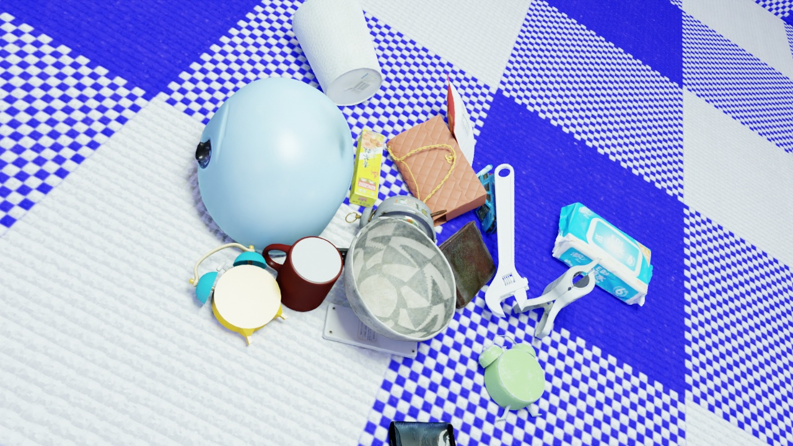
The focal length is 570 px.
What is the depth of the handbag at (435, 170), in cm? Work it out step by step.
Edge pixels: (412, 127), (462, 214)
True size parallel to the image plane: about 17.2 cm
Size in the image = sqrt((462 - 412)^2 + (214 - 127)^2) = 100 px
Distance from the camera = focal length * true size / size in the image = 570 * 17.2 / 100 = 98.0 cm
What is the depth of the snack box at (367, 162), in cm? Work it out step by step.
Edge pixels: (373, 131), (362, 206)
True size parallel to the image plane: about 12.7 cm
Size in the image = sqrt((373 - 362)^2 + (206 - 131)^2) = 76 px
Distance from the camera = focal length * true size / size in the image = 570 * 12.7 / 76 = 95.2 cm
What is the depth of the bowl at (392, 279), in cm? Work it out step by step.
Edge pixels: (394, 216), (394, 339)
True size parallel to the image plane: about 17.1 cm
Size in the image = 339 - 216 = 123 px
Distance from the camera = focal length * true size / size in the image = 570 * 17.1 / 123 = 79.2 cm
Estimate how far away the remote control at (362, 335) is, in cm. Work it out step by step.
Edge pixels: (324, 322), (417, 344)
True size parallel to the image plane: about 13.5 cm
Size in the image = sqrt((417 - 324)^2 + (344 - 322)^2) = 96 px
Distance from the camera = focal length * true size / size in the image = 570 * 13.5 / 96 = 80.2 cm
